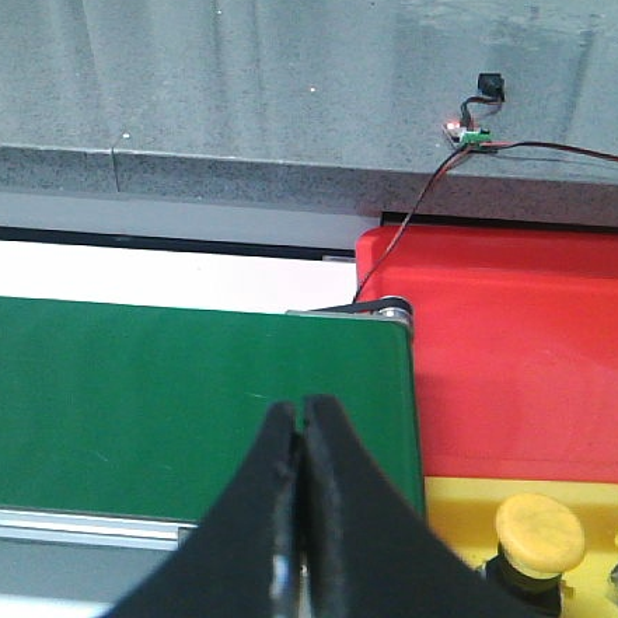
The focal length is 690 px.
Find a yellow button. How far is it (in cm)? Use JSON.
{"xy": [541, 534], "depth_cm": 29.7}
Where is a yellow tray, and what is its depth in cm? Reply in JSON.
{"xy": [463, 505], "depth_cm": 36.8}
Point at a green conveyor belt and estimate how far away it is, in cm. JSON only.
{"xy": [11, 401], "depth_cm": 36.2}
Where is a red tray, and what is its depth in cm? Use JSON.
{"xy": [582, 355], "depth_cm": 50.6}
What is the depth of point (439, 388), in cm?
47.5
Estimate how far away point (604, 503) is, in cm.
36.8
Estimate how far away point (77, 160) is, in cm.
55.4
